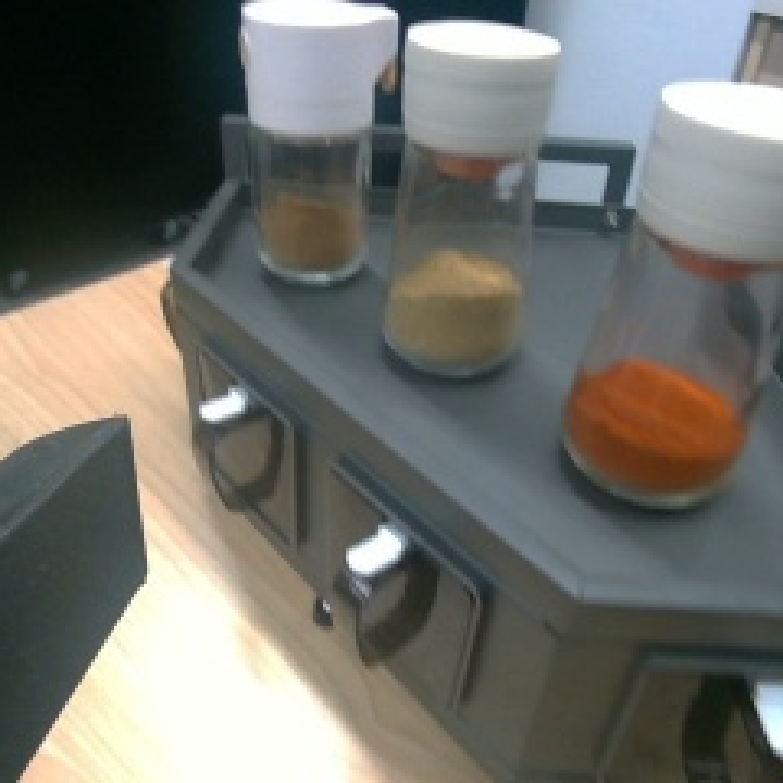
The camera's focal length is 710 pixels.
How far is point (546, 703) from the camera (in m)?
0.242
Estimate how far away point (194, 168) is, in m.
1.782
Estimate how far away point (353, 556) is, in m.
0.257
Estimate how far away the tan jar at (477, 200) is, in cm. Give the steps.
Actual size ≈ 5.7 cm
Endpoints: (399, 190), (534, 208)
Size in pixels = √((534 - 399)² + (208 - 190)²) = 136 px
Depth = focal length · actual size / size in pixels = 710 · 5.7 / 136 = 29.8 cm
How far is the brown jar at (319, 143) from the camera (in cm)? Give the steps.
Actual size ≈ 5.9 cm
Endpoints: (249, 143), (370, 143)
Size in pixels = 370 - 249 = 121 px
Depth = focal length · actual size / size in pixels = 710 · 5.9 / 121 = 34.6 cm
